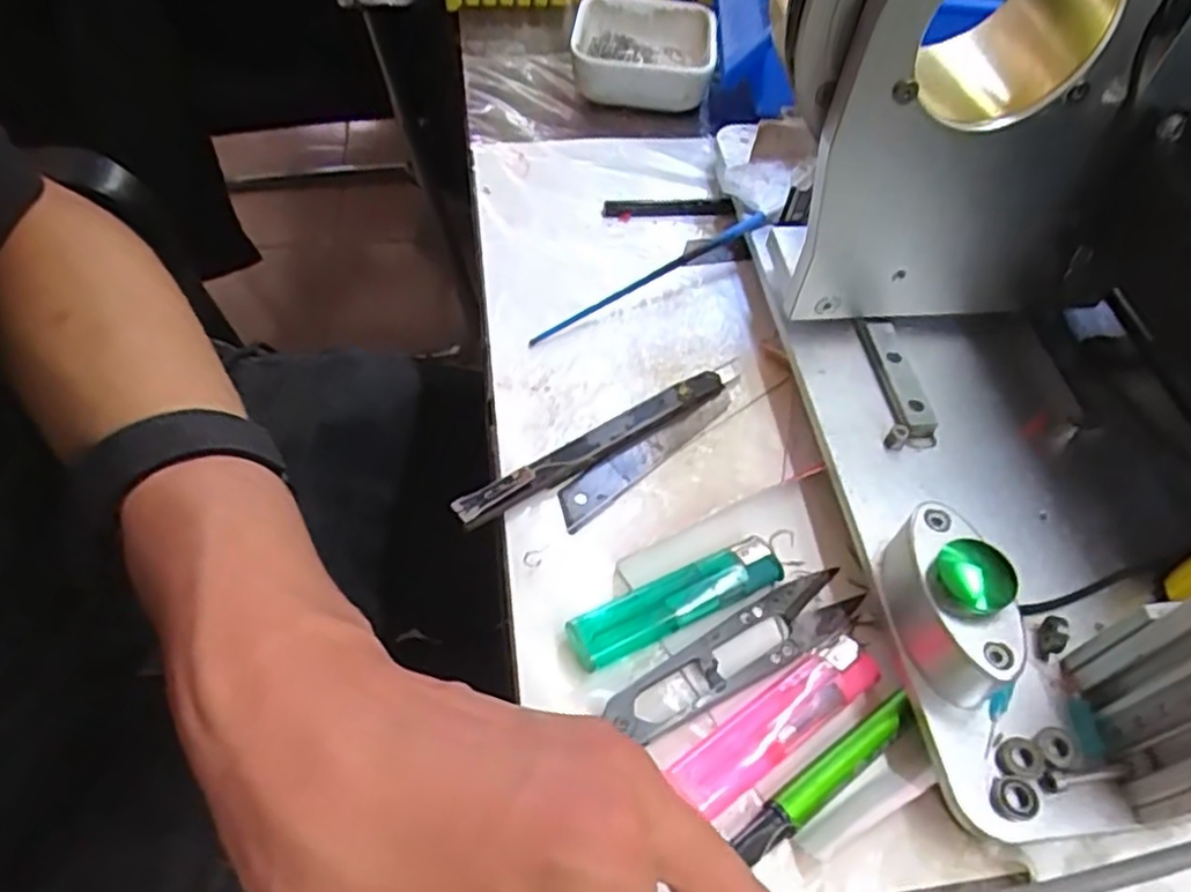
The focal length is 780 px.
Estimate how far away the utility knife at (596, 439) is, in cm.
30.8
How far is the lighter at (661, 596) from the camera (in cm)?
27.0
